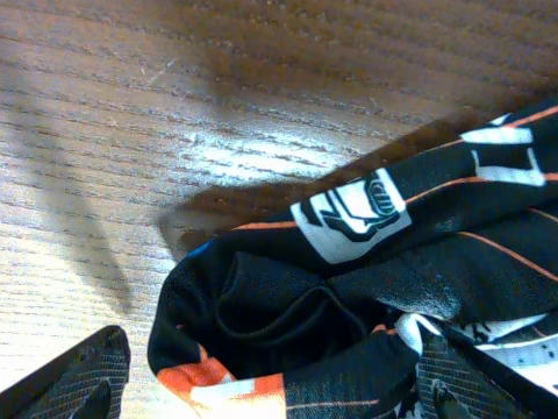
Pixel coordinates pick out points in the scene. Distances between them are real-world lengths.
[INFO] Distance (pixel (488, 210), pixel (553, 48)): 3.5 centimeters
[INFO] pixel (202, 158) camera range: 7.5 centimeters
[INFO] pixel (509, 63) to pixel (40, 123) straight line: 8.6 centimeters
